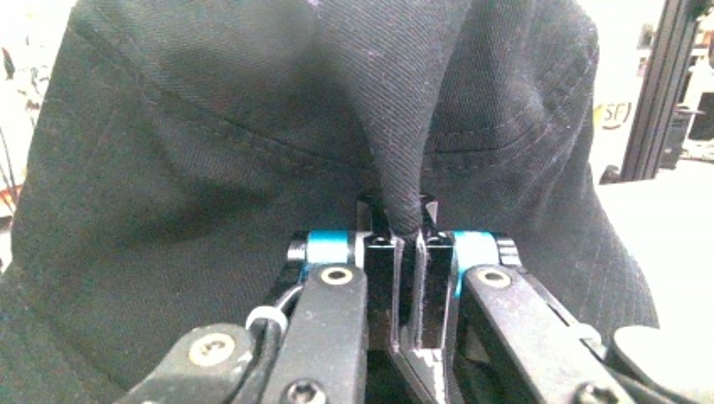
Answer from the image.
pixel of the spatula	not found
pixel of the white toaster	not in frame
straight-line distance the point at (410, 177) to the hat seen at (253, 143)	5.3cm
